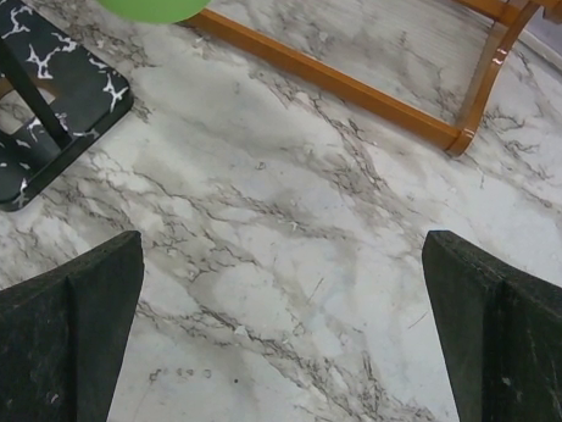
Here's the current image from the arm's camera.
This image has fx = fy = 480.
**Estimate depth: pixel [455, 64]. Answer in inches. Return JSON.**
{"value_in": 18.1}

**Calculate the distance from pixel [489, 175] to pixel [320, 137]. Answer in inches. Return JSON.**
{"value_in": 6.2}

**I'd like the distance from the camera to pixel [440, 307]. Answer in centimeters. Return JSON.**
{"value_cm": 13.3}

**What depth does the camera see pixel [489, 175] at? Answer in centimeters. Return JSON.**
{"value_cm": 42.4}

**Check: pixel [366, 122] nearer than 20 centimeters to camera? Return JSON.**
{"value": false}

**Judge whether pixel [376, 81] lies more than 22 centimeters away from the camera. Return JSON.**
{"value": true}

